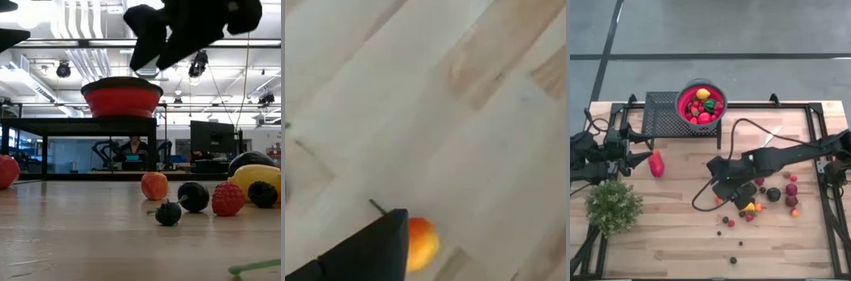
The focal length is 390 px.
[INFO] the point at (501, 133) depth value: 11 inches
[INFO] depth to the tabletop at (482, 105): 11 inches
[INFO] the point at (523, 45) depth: 11 inches
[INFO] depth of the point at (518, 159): 11 inches
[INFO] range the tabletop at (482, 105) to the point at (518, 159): 2 inches
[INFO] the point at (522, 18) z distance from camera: 11 inches
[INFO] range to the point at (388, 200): 10 inches
